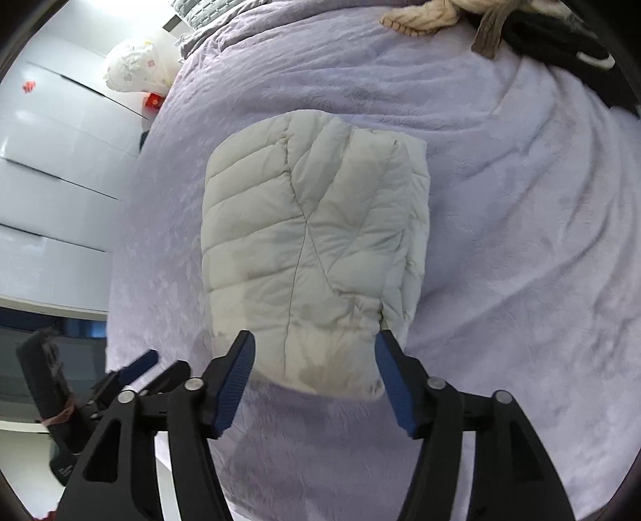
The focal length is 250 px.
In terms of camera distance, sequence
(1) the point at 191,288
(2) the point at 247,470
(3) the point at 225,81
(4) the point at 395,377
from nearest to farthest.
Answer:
(4) the point at 395,377, (2) the point at 247,470, (1) the point at 191,288, (3) the point at 225,81

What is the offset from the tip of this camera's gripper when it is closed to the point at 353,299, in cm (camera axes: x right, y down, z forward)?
(2.2, -2.0, 1.0)

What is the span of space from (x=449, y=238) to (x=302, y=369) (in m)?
0.164

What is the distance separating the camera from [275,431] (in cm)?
23.0

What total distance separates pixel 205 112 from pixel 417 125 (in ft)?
1.590

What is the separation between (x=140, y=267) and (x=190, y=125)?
0.369m

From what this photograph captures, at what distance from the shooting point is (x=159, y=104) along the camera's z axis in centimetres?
128.1

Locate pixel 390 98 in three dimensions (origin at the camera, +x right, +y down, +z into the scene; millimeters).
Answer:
(100, -221, 247)

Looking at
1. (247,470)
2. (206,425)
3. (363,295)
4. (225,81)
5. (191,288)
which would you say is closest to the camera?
(206,425)

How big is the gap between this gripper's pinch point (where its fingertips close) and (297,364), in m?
0.032

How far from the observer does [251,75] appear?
15.21 inches

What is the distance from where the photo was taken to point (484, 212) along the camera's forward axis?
0.589ft

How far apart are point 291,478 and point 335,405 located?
0.120 m

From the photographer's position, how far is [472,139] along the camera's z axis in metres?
0.190

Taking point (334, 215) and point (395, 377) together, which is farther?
point (334, 215)

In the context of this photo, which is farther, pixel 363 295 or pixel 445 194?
pixel 445 194

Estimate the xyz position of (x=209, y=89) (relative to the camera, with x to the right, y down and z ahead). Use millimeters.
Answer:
(-294, -511, 503)

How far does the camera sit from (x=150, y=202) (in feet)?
1.620

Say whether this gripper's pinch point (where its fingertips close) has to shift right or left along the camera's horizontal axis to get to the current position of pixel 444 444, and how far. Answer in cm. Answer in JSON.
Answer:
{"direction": "right", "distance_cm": 3.5}

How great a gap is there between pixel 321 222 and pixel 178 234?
1.123 ft

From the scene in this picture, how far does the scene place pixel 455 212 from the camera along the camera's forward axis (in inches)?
7.61

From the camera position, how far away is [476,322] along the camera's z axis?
172 millimetres

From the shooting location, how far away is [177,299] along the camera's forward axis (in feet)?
1.190

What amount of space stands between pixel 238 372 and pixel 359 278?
0.084 metres

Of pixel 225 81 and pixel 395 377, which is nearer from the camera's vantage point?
pixel 395 377

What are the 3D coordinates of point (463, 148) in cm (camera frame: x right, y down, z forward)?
(15.5, -12.7, 19.4)

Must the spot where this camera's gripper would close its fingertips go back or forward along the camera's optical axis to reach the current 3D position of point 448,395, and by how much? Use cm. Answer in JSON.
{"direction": "back", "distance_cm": 6.3}
